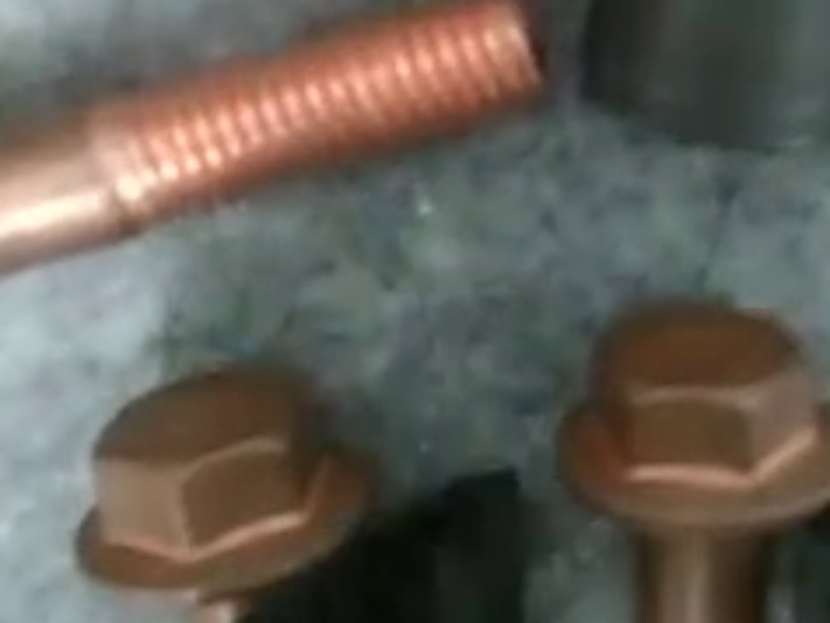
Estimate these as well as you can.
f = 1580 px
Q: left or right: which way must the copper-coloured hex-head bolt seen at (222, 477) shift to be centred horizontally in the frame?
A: right
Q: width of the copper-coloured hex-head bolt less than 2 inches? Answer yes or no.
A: yes
